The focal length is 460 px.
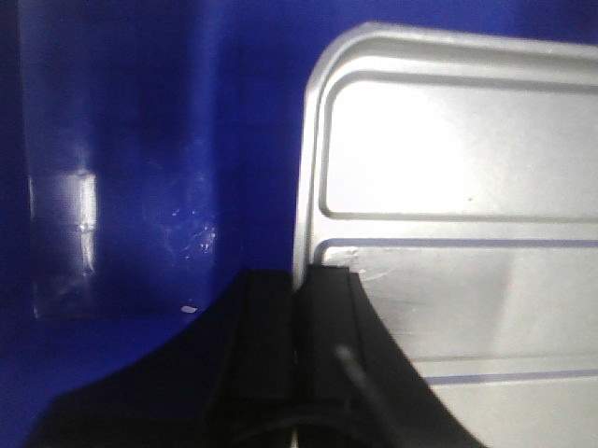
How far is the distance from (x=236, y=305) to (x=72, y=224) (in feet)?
0.791

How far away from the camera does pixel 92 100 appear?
0.973 ft

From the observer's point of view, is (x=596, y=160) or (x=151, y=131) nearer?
(x=596, y=160)

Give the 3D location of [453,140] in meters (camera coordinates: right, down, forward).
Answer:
(0.048, -0.018, 0.134)

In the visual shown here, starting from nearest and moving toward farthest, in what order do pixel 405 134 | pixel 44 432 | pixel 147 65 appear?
pixel 44 432, pixel 405 134, pixel 147 65

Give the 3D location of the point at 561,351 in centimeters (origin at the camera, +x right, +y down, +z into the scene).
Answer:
(9.3, 5.1, 15.9)

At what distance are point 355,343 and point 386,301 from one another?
0.185ft

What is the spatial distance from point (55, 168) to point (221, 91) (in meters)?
0.119

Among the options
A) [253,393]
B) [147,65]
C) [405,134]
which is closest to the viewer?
[253,393]

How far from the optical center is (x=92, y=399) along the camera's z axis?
6.0cm

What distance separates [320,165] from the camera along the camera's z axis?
128 millimetres

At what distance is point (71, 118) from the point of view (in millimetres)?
297

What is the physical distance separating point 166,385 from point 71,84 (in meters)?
0.276

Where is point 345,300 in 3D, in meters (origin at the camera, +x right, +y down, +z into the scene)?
(0.013, 0.022, 0.103)

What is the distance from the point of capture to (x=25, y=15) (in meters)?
0.289

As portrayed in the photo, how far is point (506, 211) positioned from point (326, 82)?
70mm

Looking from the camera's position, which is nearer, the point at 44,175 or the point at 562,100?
the point at 562,100

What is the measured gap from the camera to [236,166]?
295mm

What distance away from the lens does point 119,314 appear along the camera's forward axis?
11.86 inches

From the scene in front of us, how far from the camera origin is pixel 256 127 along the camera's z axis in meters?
0.296

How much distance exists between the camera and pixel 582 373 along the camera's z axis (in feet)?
0.530

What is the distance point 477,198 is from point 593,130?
0.042 metres

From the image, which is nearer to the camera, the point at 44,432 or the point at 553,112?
the point at 44,432
